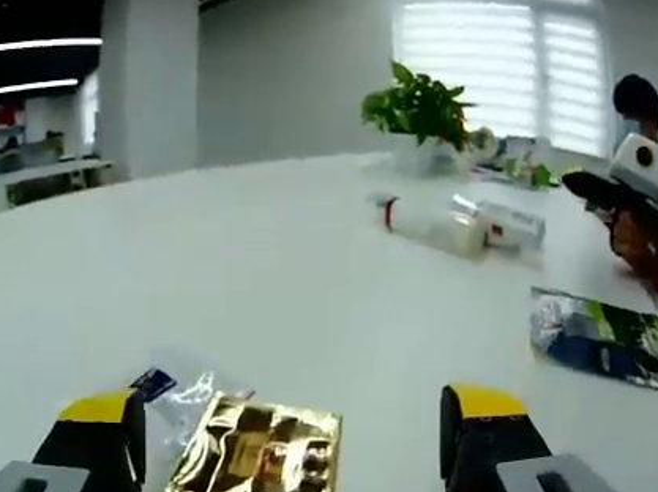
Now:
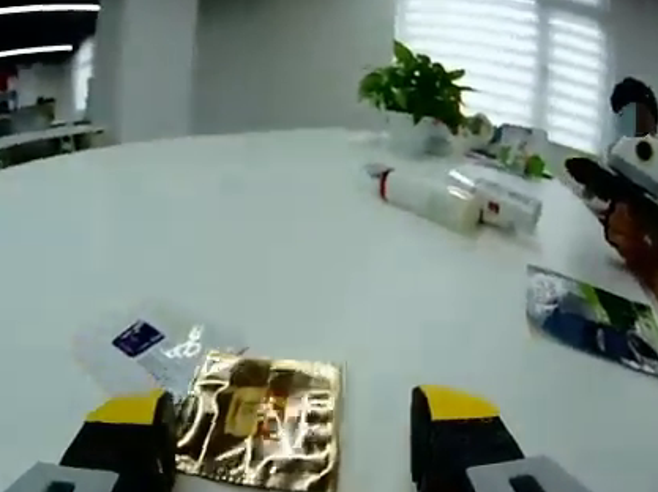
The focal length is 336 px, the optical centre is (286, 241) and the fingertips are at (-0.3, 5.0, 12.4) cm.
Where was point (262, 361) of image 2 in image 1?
[266, 408]
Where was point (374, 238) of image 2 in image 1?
[379, 272]
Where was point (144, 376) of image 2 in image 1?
[158, 421]
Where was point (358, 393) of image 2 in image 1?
[352, 443]
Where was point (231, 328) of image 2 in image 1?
[239, 374]
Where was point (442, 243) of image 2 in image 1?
[448, 270]
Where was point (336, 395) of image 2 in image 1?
[334, 443]
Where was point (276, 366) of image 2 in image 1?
[280, 413]
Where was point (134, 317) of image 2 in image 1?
[148, 365]
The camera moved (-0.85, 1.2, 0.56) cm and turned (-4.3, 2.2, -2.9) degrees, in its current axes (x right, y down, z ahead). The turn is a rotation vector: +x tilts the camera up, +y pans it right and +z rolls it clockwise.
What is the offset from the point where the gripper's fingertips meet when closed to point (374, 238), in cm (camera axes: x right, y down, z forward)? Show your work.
Match in image 1: (379, 272)
Lens distortion: small
Without the rotation = (379, 272) rotated by (4.3, -2.2, 2.9) degrees = (364, 251)
Disparity in y = 251 - 238 = 13 px
Pixels from centre = 251 - 241 = 10 px
Depth = (focal length * move down - pixels from centre * move ahead) / disparity = (336 * 1.2 - 10 * 0.56) / 13 = (403.2 - 5.6) / 13 = 397.6 / 13 = 30.6 cm
Right of the camera ~ 8.2 cm
Down from the camera ~ -0.2 cm
Offset = (right, down, depth) - fingertips = (8.2, -0.2, 30.6) - (-0.3, 5.0, 12.4) = (8.5, -5.2, 18.2) cm
If I closed now, would that point be between the fingertips? no
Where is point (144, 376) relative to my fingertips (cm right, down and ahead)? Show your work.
Match in image 1: (158, 421)
Lens distortion: too large to triangulate
Depth by eye ~ 13.1 cm
Right of the camera ~ -6.3 cm
Down from the camera ~ 6.0 cm
Offset = (right, down, depth) - fingertips = (-6.3, 6.0, 13.1) - (-0.3, 5.0, 12.4) = (-6.0, 1.0, 0.7) cm
If I closed now, would that point be between the fingertips? no
